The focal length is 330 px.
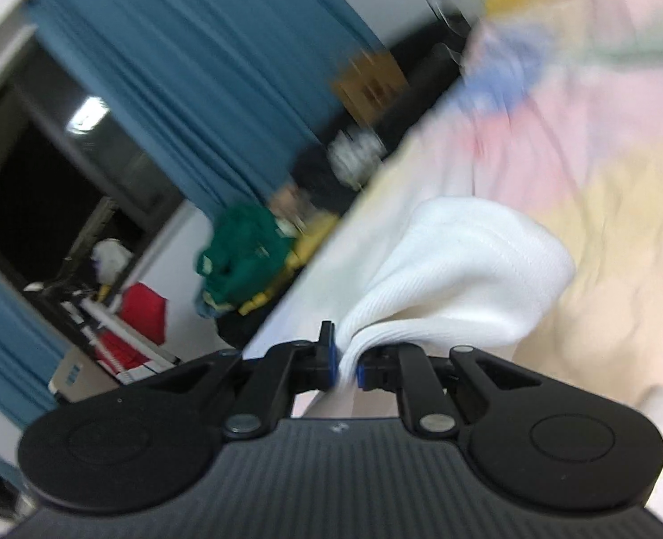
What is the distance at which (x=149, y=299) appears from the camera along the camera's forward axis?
1.32 m

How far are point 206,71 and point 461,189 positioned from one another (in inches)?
63.77

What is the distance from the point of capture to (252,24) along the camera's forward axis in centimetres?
146.8

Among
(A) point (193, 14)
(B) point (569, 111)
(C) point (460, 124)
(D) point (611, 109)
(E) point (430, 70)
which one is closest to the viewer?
(D) point (611, 109)

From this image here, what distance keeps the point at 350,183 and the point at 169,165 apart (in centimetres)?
91.4

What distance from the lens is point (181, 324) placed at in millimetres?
1740

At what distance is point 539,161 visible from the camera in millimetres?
374

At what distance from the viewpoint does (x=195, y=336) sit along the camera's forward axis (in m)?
1.78

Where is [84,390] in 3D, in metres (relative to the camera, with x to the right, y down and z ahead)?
(-0.940, 0.470, 0.936)

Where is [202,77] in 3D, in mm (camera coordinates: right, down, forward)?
(-699, -1002, 1442)

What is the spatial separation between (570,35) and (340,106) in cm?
154.8

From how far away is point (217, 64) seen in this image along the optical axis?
1469mm

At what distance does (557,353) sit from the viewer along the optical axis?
0.23 m

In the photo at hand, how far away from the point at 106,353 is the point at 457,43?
199.4cm

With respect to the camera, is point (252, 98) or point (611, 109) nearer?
point (611, 109)

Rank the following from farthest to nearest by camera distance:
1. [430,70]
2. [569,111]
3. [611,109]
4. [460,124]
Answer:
[430,70] → [460,124] → [569,111] → [611,109]

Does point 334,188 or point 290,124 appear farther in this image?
point 290,124

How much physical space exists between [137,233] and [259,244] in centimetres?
98.4

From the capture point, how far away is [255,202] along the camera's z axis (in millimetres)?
1727

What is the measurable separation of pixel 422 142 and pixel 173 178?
1.33 meters

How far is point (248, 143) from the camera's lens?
1.65 m

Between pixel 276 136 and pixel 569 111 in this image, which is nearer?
pixel 569 111

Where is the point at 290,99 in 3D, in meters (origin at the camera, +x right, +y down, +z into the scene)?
(-0.237, -0.955, 1.686)
